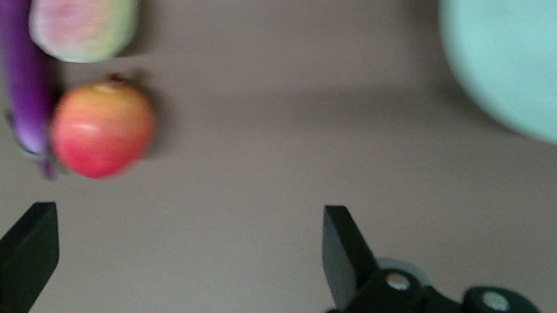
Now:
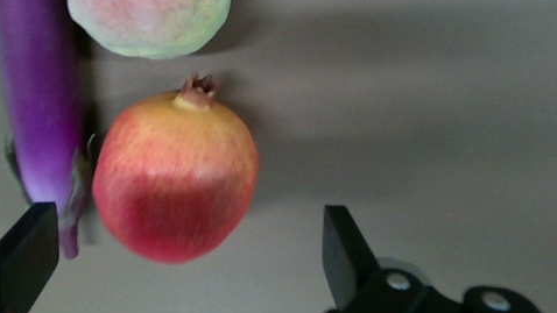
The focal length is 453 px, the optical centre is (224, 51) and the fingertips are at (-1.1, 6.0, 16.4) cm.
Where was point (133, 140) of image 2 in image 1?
[71, 109]
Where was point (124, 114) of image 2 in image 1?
[69, 94]
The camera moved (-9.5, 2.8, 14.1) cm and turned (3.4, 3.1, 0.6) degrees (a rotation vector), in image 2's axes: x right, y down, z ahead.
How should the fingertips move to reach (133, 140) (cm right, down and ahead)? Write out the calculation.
In image 1: (71, 109)
Lens distortion: small
Without the rotation = (71, 109) rotated by (-3.4, -3.1, -0.6) degrees = (42, 140)
Disparity in x = 42 - 133 = -91 px
Pixels from centre = 42 - 224 = -182 px
Depth = (focal length * move right - pixels from centre * move ahead) / disparity = (453 * (-9.5) - (-182) * 14.1) / (-91) = (-4303.5 - (-2566.2)) / (-91) = -1737.3 / (-91) = 19.1 cm
Right of the camera = (x - centre x) * depth / focal length = (133 - 224) * 19.1 / 453 = -3.8 cm
Down from the camera = (y - centre y) * depth / focal length = (140 - 51) * 19.1 / 453 = 3.8 cm
From the fingertips = (right, down, depth) - fingertips = (-3.8, 3.8, 19.1) - (-1.1, 6.0, 16.4) = (-2.7, -2.2, 2.7) cm
Would closing now pinch that exact spot? no
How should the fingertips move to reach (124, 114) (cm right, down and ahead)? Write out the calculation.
In image 1: (69, 94)
Lens distortion: small
Without the rotation = (69, 94) rotated by (-3.4, -3.1, -0.6) degrees = (40, 124)
Disparity in x = 40 - 124 = -84 px
Pixels from centre = 40 - 224 = -184 px
Depth = (focal length * move right - pixels from centre * move ahead) / disparity = (453 * (-9.5) - (-184) * 14.1) / (-84) = (-4303.5 - (-2594.4)) / (-84) = -1709.1 / (-84) = 20.3 cm
Right of the camera = (x - centre x) * depth / focal length = (124 - 224) * 20.3 / 453 = -4.5 cm
Down from the camera = (y - centre y) * depth / focal length = (114 - 51) * 20.3 / 453 = 2.8 cm
From the fingertips = (right, down, depth) - fingertips = (-4.5, 2.8, 20.3) - (-1.1, 6.0, 16.4) = (-3.4, -3.2, 3.9) cm
Would closing now pinch that exact spot? no
